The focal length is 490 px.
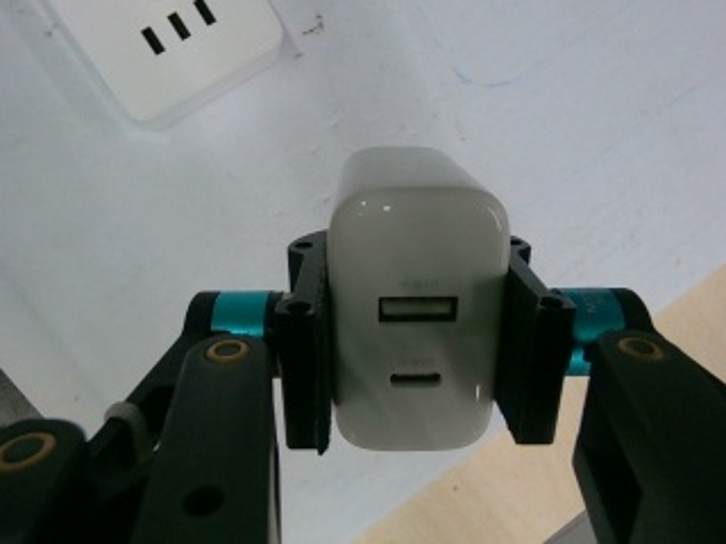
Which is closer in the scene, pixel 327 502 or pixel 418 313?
pixel 418 313

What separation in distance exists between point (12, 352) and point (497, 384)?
0.266 meters

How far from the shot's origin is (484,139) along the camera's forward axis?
30.5 cm

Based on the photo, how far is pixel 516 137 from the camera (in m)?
0.310

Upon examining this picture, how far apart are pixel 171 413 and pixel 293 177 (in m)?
0.231

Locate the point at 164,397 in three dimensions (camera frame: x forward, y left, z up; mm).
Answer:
(78, 32, -20)

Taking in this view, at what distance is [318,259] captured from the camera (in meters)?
0.103

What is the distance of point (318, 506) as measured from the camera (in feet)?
1.014

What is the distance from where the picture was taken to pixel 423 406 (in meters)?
0.100

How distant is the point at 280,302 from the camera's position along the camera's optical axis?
0.086 m

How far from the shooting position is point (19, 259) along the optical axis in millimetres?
252

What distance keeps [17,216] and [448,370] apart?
0.252 m

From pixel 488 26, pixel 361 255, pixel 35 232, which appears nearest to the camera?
pixel 361 255

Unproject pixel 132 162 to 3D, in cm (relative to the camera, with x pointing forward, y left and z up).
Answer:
(25.9, 12.3, 5.9)

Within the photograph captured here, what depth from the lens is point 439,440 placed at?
10.3 centimetres

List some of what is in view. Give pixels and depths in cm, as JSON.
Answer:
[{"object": "white USB charger", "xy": [418, 298], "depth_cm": 9.4}]

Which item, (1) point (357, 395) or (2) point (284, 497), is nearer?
(1) point (357, 395)

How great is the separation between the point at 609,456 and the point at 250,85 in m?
0.254
